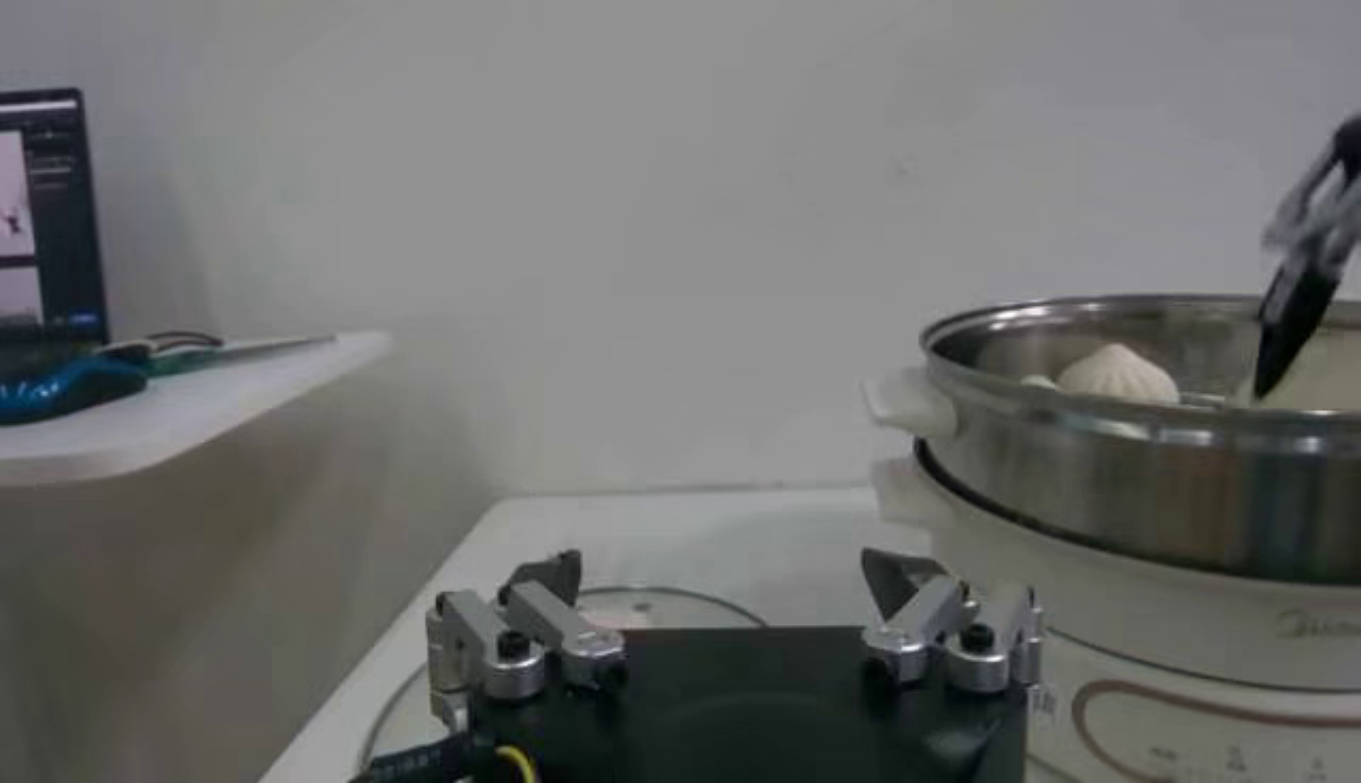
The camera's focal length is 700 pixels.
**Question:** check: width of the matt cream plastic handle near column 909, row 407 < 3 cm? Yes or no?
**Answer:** No.

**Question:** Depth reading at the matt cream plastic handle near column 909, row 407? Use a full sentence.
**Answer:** From where the picture was taken, the matt cream plastic handle near column 909, row 407 is about 39.3 cm away.

